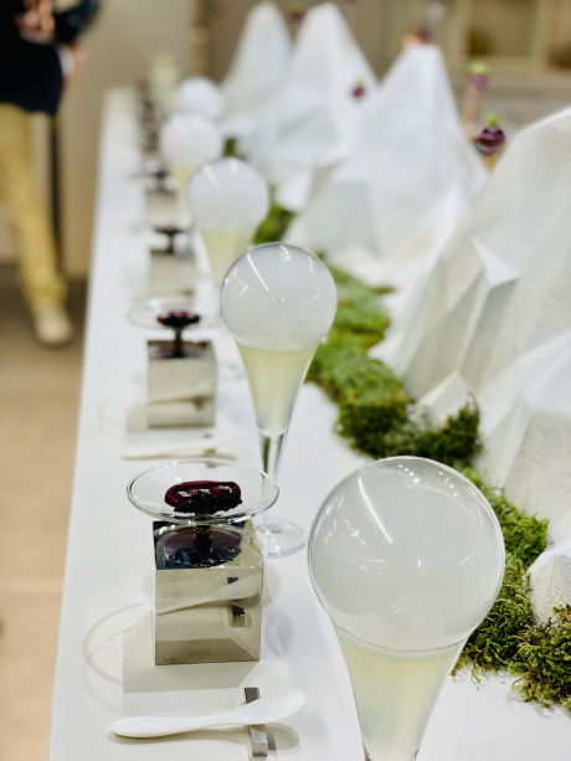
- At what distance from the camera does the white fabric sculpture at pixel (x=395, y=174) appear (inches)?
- About 71 in
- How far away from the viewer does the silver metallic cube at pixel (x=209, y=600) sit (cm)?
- About 94 cm
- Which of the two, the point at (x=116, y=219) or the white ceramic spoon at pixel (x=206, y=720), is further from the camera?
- The point at (x=116, y=219)
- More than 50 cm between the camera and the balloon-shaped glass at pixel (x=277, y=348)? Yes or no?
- Yes
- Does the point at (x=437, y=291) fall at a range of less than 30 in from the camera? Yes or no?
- No
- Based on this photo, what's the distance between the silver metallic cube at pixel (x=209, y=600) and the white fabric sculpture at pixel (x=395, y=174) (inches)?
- About 37 in
